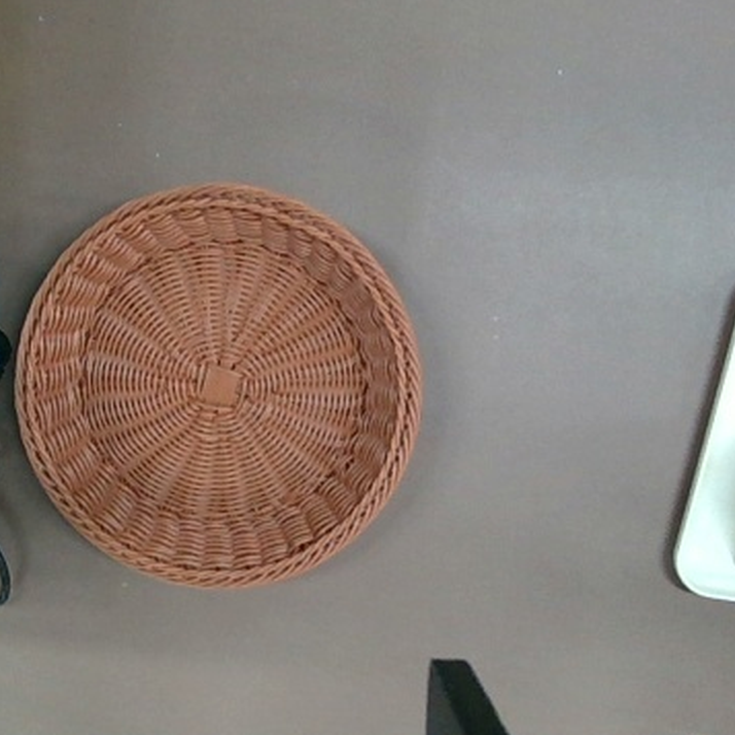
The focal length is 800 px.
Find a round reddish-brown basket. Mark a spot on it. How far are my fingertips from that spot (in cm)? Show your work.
Where the fingertips would meet: pixel (199, 670), depth ≈ 16.3 cm
Round reddish-brown basket: pixel (219, 381), depth ≈ 60.9 cm
Ahead = object depth - fingertip depth = 60.9 - 16.3 = 44.6 cm
Right of the fingertips ≈ -1.8 cm
Down from the fingertips ≈ -7.7 cm
Total distance = sqrt(ahead^2 + right^2 + down^2) = sqrt(44.6^2 + (-1.8)^2 + (-7.7)^2) = 45.3 cm
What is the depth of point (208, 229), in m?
0.577
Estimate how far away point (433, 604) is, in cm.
65.5
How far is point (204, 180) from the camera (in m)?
0.599
